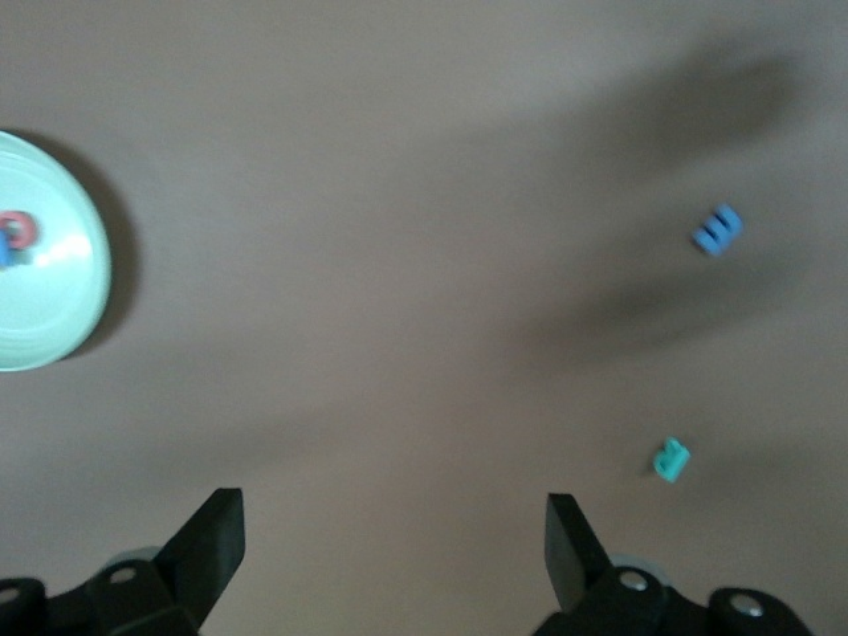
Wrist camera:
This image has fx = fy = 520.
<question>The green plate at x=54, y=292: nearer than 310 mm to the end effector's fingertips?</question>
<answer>nope</answer>
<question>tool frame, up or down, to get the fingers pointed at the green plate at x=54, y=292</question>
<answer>up</answer>
